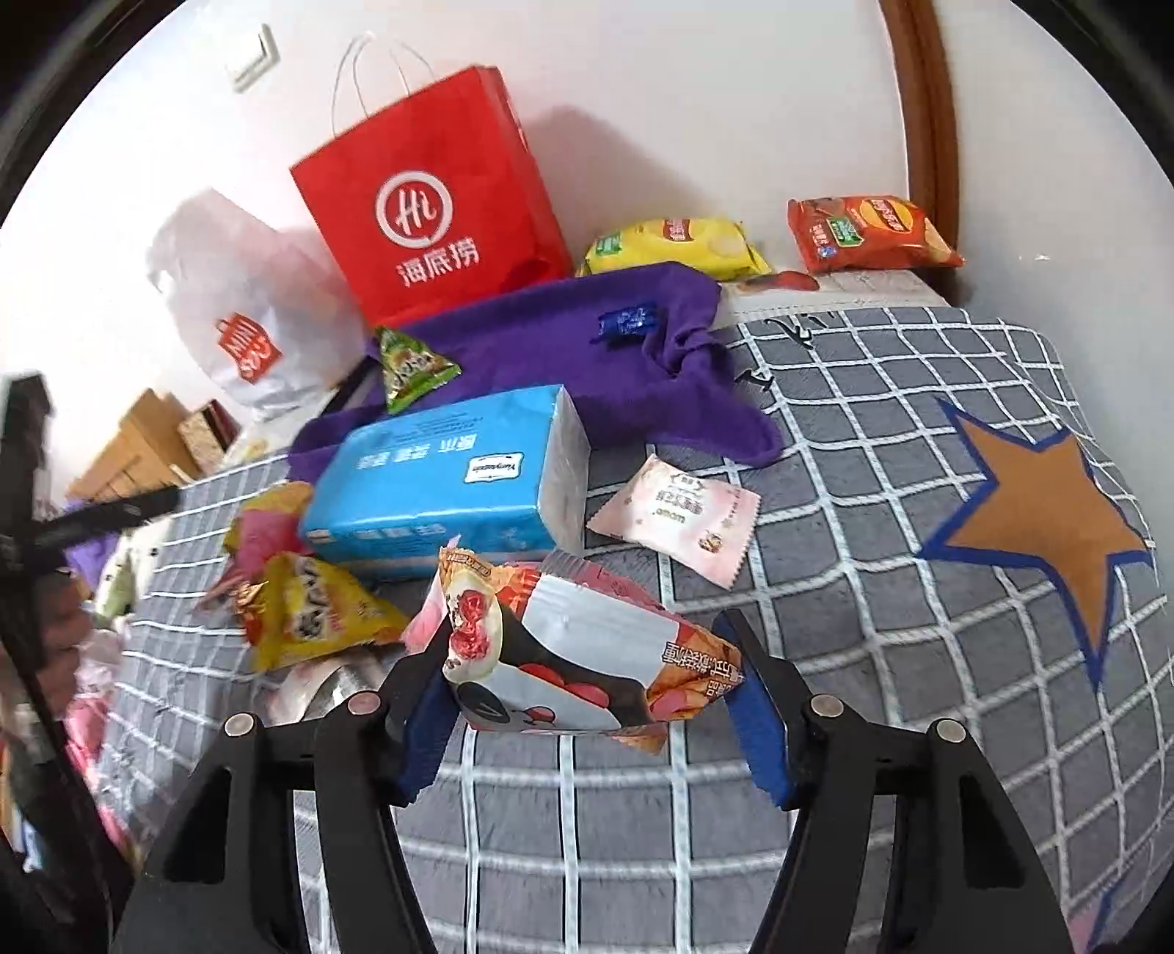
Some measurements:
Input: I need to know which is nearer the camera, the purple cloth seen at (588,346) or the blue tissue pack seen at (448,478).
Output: the blue tissue pack
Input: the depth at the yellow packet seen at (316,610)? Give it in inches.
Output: approx. 7.2 inches
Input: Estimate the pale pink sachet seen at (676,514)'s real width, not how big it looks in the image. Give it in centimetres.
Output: approx. 4.0 centimetres
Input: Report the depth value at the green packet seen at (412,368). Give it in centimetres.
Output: approx. 36.9 centimetres
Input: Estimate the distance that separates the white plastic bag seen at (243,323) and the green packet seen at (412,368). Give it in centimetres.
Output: approx. 26.8 centimetres
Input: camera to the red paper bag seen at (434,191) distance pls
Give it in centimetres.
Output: approx. 33.5 centimetres
